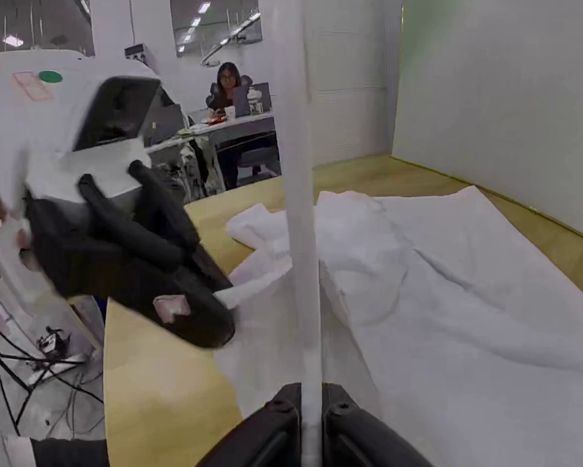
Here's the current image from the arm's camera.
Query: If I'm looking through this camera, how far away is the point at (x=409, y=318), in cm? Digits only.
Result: 24.7
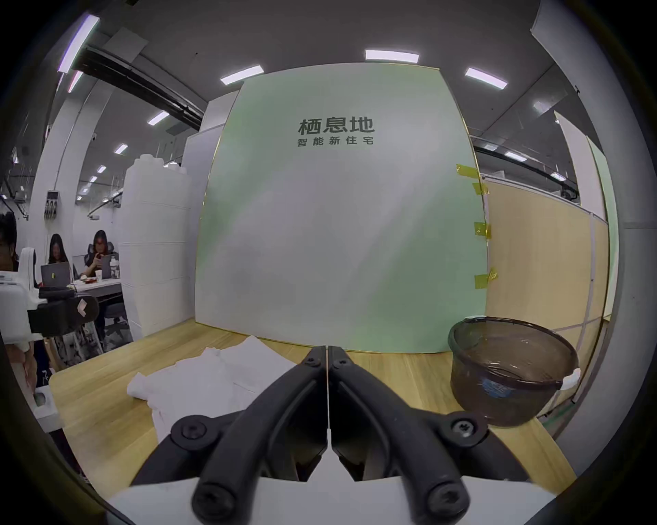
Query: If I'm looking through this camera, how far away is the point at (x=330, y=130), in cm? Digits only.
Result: 65.8
